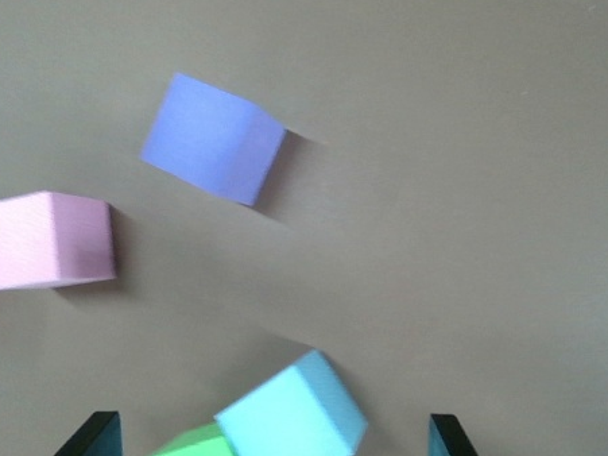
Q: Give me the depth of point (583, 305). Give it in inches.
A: 12.4 inches
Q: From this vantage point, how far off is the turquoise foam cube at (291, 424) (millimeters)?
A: 297 millimeters
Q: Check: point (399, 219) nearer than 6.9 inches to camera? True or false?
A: false
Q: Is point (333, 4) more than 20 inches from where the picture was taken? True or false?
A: false
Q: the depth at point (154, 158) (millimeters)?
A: 330 millimeters
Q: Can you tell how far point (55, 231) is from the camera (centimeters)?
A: 34.6 centimeters
